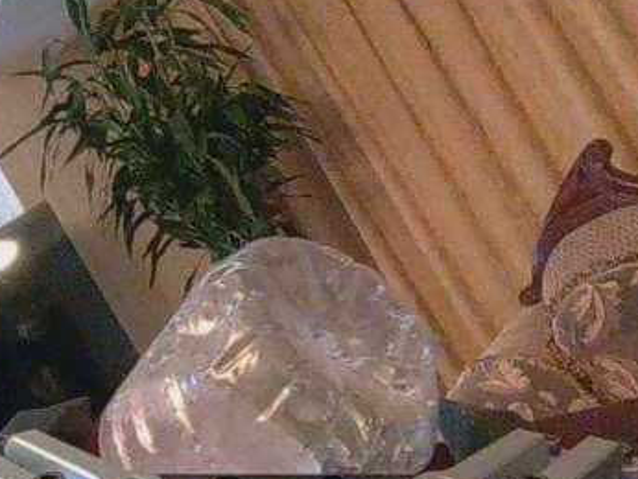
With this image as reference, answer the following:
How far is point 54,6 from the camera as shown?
2660 mm

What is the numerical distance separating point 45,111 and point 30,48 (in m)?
0.274

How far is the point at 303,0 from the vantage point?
262.8cm

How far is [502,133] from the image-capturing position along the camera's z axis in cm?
243.3

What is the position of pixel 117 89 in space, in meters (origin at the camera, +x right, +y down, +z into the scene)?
(-0.657, -0.490, 2.296)

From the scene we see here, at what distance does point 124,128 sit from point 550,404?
142.6 centimetres

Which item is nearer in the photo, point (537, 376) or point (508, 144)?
point (537, 376)

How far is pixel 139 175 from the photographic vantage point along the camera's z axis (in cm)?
216.9

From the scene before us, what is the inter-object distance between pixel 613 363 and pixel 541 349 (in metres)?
0.165

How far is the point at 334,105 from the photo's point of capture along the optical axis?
2713 mm

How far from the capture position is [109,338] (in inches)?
97.97

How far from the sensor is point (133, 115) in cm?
215.8

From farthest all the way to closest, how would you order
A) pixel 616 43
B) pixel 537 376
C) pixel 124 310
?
pixel 124 310, pixel 616 43, pixel 537 376

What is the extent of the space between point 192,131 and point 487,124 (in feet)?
3.189

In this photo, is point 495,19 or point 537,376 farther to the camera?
point 495,19

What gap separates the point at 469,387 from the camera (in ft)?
5.197

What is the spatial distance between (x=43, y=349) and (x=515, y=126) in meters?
1.749

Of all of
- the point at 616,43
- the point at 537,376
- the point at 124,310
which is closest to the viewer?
the point at 537,376

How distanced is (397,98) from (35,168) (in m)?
1.448

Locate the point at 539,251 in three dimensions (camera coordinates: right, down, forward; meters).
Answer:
(0.545, 0.031, 1.885)

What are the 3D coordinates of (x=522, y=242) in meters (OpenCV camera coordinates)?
(0.677, 0.010, 2.525)

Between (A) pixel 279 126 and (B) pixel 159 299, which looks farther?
(B) pixel 159 299

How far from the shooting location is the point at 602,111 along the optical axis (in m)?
2.224
